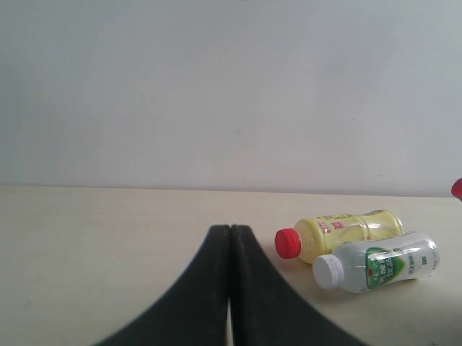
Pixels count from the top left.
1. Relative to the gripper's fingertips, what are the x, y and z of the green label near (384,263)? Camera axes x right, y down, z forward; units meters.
(0.191, 0.101, 0.327)
